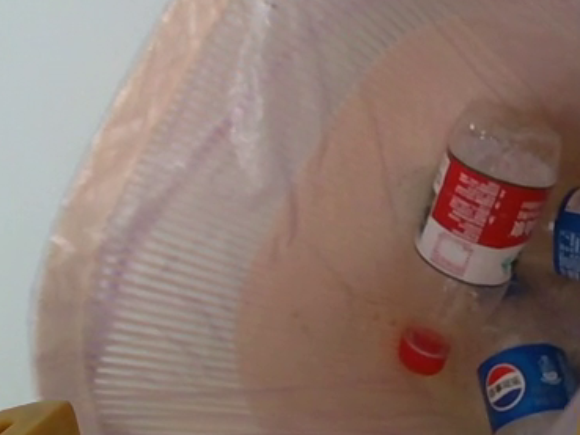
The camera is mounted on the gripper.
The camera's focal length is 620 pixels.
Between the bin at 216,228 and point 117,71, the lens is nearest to the bin at 216,228.
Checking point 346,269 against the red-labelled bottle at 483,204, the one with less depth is the red-labelled bottle at 483,204.
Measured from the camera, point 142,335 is 30 cm away.
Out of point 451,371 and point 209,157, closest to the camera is point 209,157.
